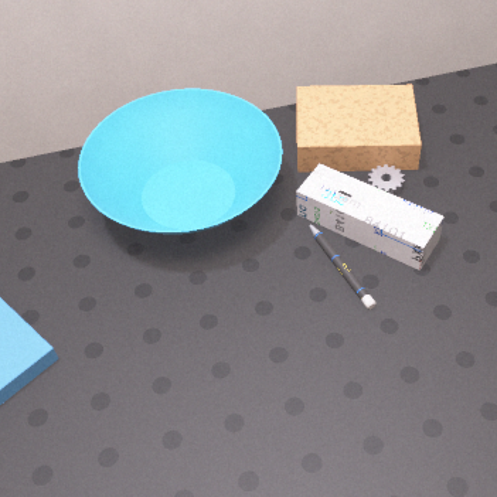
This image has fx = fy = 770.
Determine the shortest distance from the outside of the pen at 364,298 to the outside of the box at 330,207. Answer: 0.4 centimeters
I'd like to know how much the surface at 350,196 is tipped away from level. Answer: 0 deg
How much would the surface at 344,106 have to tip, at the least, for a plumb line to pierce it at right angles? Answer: 0 deg
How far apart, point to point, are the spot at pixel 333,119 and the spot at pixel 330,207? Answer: 9.7 centimeters
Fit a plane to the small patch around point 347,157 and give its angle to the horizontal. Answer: 90 deg
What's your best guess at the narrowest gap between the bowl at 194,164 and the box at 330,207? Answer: 2.2 centimeters
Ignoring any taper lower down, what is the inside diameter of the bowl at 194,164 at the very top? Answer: 15.4 centimeters
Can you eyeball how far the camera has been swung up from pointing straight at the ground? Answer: 39 deg
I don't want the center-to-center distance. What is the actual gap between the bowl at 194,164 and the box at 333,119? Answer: 2.3 centimeters
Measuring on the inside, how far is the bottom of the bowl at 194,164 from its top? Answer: 4.5 centimeters
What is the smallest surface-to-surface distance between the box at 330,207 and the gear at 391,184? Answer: 1.5 centimeters
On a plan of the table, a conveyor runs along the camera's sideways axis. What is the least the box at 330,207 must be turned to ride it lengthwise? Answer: 34 deg
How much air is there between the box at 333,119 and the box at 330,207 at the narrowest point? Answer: 1.8 centimeters
